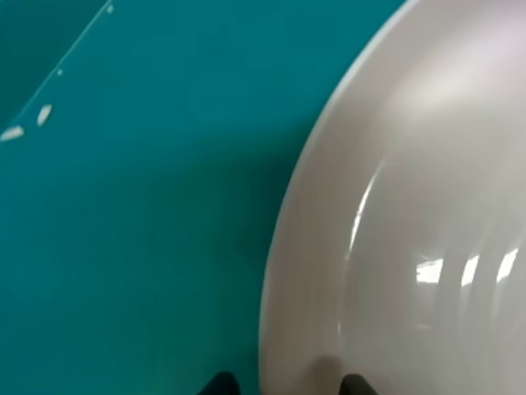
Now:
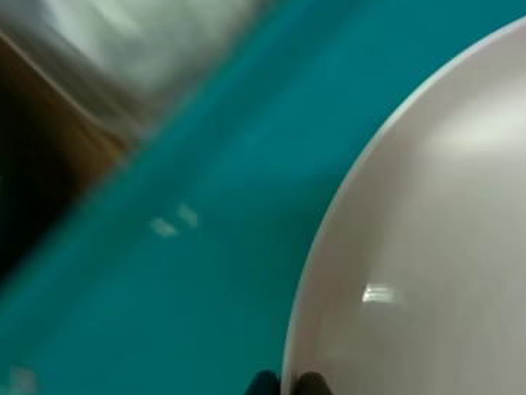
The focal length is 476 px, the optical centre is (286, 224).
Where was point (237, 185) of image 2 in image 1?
[99, 72]
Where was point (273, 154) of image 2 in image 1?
[142, 29]
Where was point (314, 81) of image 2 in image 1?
out of view
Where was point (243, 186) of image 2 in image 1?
[107, 73]
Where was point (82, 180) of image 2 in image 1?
out of view
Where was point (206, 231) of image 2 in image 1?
[66, 134]
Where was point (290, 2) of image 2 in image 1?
out of view
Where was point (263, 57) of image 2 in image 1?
out of view
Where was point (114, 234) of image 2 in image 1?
out of view
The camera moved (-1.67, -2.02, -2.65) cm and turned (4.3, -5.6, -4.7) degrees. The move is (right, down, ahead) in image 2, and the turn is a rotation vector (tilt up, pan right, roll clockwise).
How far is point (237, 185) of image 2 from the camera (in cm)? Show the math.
Same point in image 1: (99, 72)
Lens distortion: small
With the camera's turn undone = (99, 72) rotated by (-4.3, 5.6, 4.7) degrees = (165, 102)
Disparity in y = 102 - 185 = -83 px
Pixels from centre = 102 - 224 = -122 px
Depth = (focal length * move down - pixels from centre * move ahead) / disparity = (476 * (-2.02) - (-122) * (-2.65)) / (-83) = (-961.52 - 323.3) / (-83) = -1284.82 / (-83) = 15.5 cm
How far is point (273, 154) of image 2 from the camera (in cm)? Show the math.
Same point in image 1: (142, 29)
Lens distortion: small
With the camera's turn undone = (142, 29) rotated by (-4.3, 5.6, 4.7) degrees = (209, 65)
Disparity in y = 65 - 154 = -89 px
Pixels from centre = 65 - 224 = -159 px
Depth = (focal length * move down - pixels from centre * move ahead) / disparity = (476 * (-2.02) - (-159) * (-2.65)) / (-89) = (-961.52 - 421.35) / (-89) = -1382.87 / (-89) = 15.5 cm
